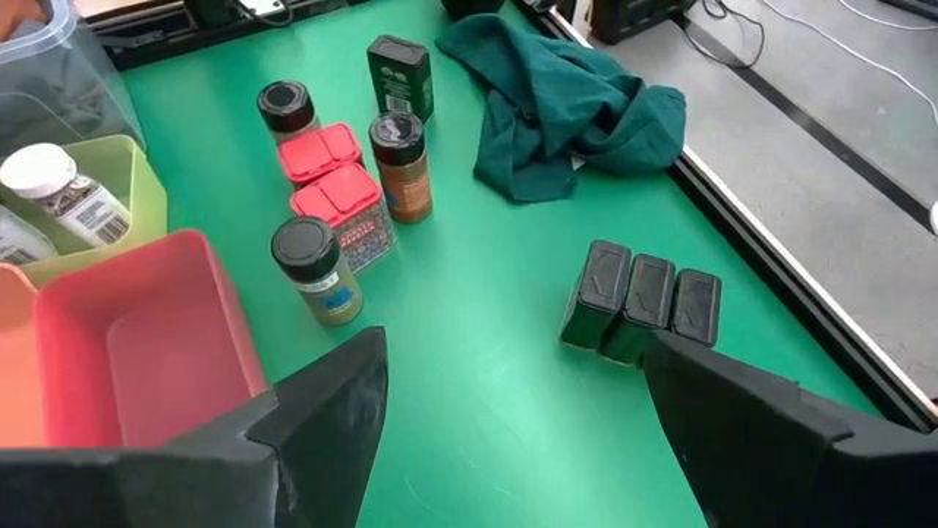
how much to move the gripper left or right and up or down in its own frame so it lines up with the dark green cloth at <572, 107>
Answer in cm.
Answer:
8.3 centimetres to the right; 3.9 centimetres up.
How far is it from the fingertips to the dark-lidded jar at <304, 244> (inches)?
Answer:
10.2 inches.
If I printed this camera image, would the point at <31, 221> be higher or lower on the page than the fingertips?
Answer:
Higher.
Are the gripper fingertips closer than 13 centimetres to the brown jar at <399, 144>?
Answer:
Nope.
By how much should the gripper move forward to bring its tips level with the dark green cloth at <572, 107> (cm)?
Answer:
38.9 centimetres.
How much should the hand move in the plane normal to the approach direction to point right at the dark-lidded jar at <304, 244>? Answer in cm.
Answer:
13.0 centimetres to the left; 4.5 centimetres down.
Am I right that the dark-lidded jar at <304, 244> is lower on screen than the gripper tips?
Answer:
Nope.
